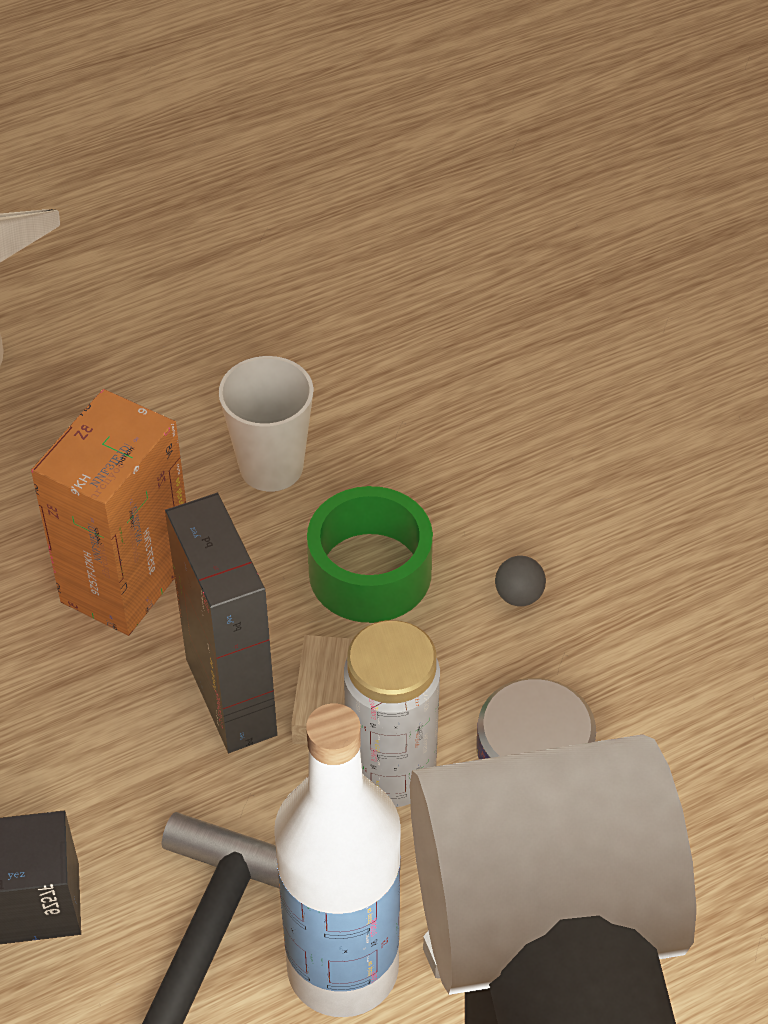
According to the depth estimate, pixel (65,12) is 1.96 m from the camera.
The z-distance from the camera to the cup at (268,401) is 1.57 m.
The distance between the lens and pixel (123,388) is 1.64 m.
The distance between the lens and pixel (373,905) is 1.18 m.
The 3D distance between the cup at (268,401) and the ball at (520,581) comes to 0.26 m.
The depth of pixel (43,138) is 1.84 m.
